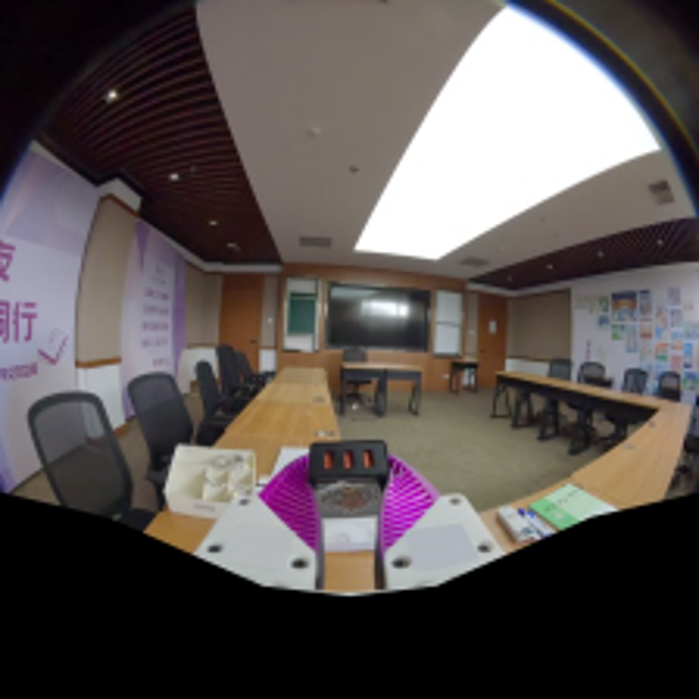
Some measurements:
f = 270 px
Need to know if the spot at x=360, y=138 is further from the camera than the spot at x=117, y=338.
Nope.
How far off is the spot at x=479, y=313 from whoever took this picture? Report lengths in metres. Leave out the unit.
6.32
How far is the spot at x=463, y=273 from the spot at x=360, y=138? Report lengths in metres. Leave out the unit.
4.60
